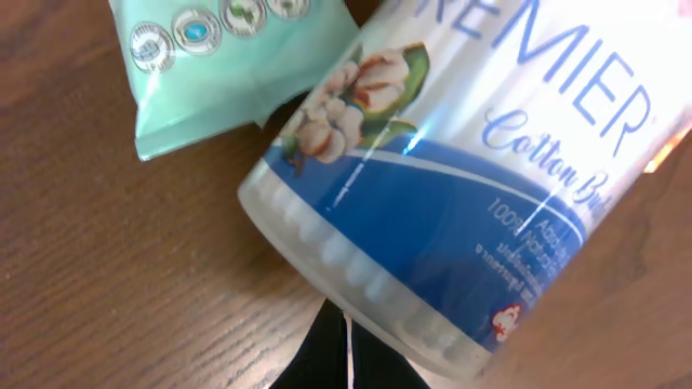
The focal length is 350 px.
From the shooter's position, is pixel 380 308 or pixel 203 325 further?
pixel 203 325

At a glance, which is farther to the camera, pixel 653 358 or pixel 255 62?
pixel 653 358

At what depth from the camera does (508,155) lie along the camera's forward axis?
0.068 m

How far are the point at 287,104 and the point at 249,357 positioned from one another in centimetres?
9.7

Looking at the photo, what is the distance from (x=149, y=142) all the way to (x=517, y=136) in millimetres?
108

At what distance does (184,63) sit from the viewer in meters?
0.110

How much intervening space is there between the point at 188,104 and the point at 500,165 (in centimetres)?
9.6

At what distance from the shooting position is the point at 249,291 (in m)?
0.132

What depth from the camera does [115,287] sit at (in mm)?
130

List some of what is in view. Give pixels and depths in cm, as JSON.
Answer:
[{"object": "pale green pack", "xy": [222, 65], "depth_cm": 11.3}]

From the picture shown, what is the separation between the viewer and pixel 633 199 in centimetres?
14.0

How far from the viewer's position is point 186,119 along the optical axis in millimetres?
116

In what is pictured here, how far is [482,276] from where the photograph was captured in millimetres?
69

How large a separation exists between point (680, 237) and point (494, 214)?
129 mm

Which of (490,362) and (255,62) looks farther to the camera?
(490,362)

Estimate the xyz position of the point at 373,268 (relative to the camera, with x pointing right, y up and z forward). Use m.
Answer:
(0.006, -0.015, 0.068)

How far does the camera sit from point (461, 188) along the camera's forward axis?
0.068 m

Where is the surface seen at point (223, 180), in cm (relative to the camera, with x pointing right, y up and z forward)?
(-4.5, 0.5, 13.2)
